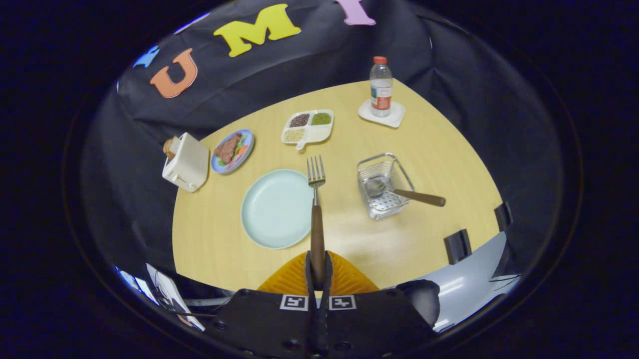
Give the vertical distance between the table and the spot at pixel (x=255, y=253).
0.0 cm

